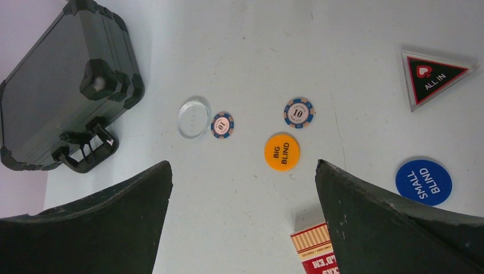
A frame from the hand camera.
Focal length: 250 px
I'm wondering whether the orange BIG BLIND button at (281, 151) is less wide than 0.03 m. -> No.
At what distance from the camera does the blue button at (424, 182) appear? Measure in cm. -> 25.5 cm.
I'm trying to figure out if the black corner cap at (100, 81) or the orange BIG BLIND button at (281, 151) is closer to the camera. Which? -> The orange BIG BLIND button.
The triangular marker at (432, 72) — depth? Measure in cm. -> 26.0 cm.
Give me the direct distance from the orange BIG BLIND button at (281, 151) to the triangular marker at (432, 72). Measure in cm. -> 18.9 cm.
